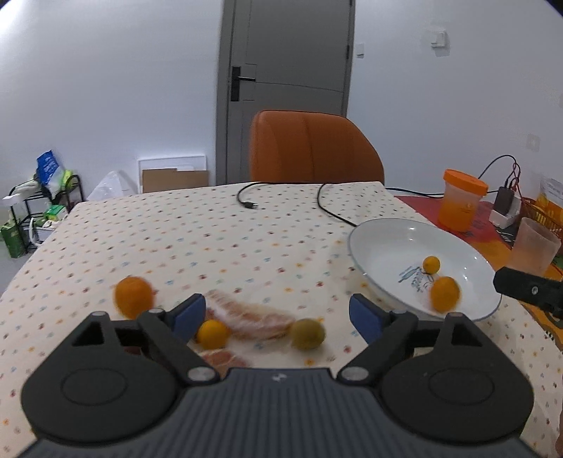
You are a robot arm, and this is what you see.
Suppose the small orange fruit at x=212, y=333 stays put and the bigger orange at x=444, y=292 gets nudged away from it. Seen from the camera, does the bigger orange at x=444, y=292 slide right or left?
Right.
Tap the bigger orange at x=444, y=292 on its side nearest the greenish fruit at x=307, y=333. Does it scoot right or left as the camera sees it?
Right.
